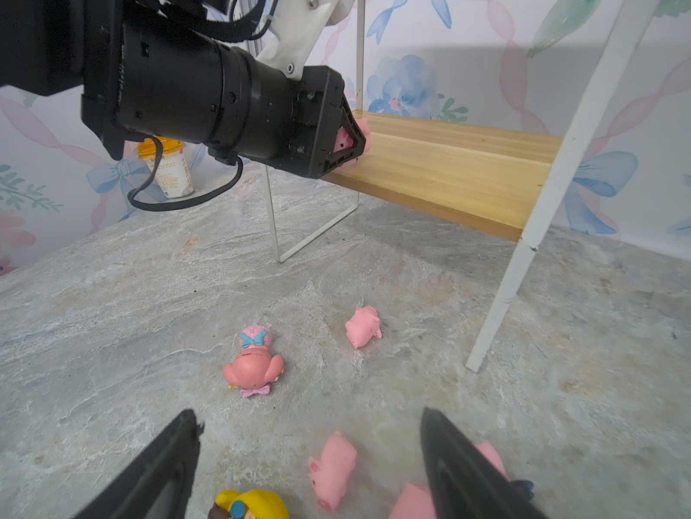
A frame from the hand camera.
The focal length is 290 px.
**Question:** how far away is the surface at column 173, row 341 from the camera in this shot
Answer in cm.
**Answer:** Roughly 33.2cm

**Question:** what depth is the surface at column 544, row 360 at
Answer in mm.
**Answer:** Roughly 325mm

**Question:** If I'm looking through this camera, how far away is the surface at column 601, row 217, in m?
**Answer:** Roughly 0.501m

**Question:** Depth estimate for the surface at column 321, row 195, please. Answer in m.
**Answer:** Roughly 0.606m

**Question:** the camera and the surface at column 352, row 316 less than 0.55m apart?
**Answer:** Yes

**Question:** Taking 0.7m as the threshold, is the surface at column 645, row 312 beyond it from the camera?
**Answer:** No

